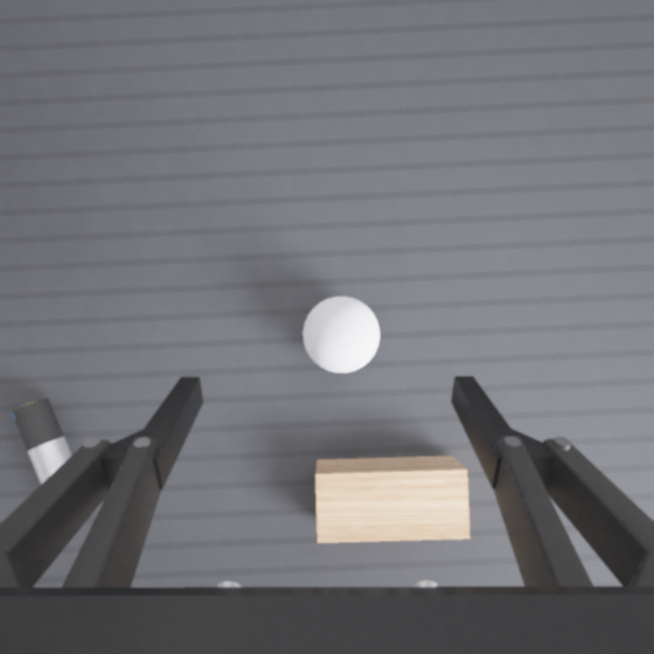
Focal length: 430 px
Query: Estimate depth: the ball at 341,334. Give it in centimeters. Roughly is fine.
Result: 21 cm
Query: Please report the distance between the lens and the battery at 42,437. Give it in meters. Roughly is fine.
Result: 0.23 m
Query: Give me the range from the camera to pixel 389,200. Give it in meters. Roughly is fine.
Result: 0.25 m
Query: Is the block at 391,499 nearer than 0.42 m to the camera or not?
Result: Yes
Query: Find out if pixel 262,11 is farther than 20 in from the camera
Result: No
